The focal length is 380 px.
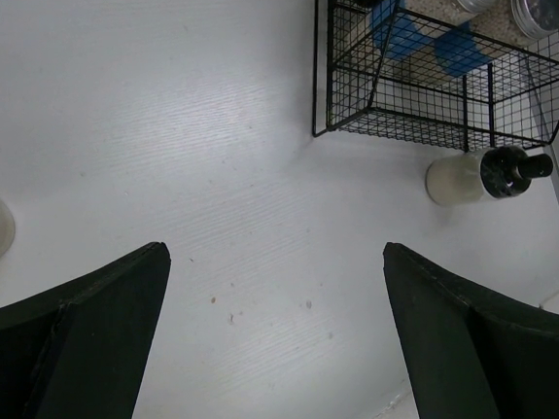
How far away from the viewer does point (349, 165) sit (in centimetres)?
46.0

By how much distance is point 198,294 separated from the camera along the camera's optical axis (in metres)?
0.386

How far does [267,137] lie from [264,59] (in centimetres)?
9.0

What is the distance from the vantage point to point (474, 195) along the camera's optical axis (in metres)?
0.440

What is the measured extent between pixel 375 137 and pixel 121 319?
42.3cm

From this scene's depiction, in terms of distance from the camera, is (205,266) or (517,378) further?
(205,266)

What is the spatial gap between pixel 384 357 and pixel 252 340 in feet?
0.563

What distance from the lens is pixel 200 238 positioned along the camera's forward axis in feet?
1.281

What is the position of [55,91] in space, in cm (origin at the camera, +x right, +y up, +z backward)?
(-20.5, 10.8, -35.2)

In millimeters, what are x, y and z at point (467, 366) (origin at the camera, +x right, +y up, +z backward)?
(40, -33, -78)

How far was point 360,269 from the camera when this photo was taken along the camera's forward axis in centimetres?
45.5

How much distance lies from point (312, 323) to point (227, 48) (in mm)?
319

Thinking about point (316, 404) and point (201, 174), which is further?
point (316, 404)

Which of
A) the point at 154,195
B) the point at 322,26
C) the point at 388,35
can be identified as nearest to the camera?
the point at 388,35

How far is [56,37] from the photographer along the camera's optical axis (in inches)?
13.98

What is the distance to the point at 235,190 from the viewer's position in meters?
0.407

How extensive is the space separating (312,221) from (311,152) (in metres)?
0.080

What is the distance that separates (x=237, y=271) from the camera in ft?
1.318

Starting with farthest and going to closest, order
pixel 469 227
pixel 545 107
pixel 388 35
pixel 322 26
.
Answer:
pixel 545 107
pixel 469 227
pixel 322 26
pixel 388 35

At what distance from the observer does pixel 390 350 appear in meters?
0.462

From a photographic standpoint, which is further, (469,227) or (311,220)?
(469,227)

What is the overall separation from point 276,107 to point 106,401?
0.373m

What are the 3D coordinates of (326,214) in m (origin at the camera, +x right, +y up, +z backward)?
(0.055, -0.006, -0.444)
